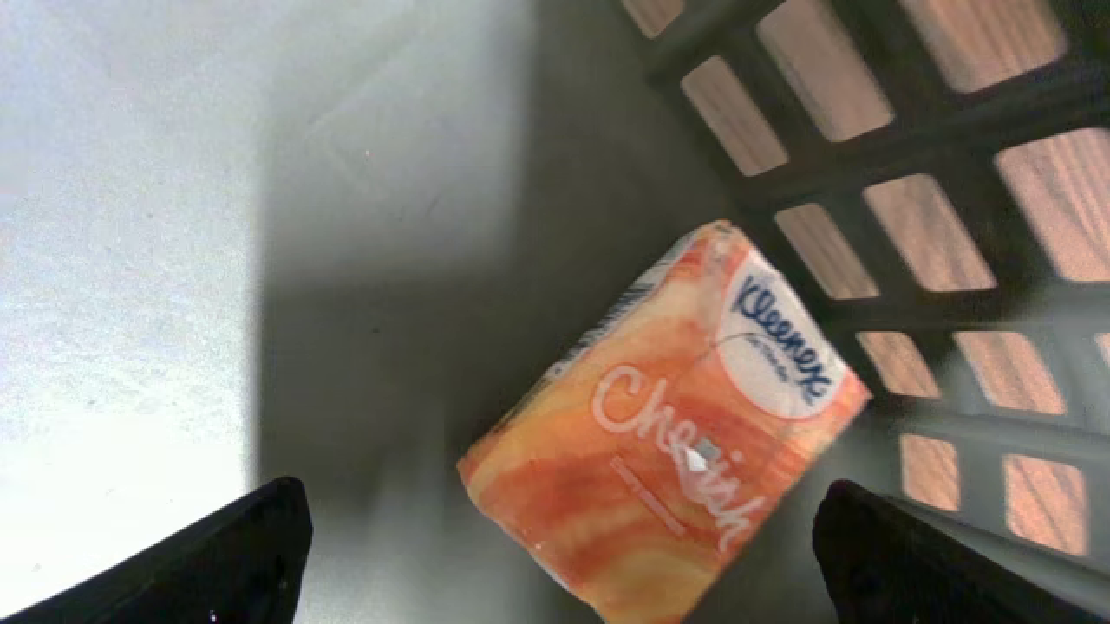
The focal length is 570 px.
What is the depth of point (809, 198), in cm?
11.6
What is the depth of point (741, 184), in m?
0.128
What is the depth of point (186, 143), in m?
0.107
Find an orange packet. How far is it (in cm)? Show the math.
Location: (633, 470)
Edge pixels: (545, 565), (800, 305)
Span in the image = sqrt((800 - 545)^2 + (565 - 305)^2) = 364 px
True span ≈ 7.4 cm
Distance = focal length * true span / span in the image = 570 * 7.4 / 364 = 11.6 cm
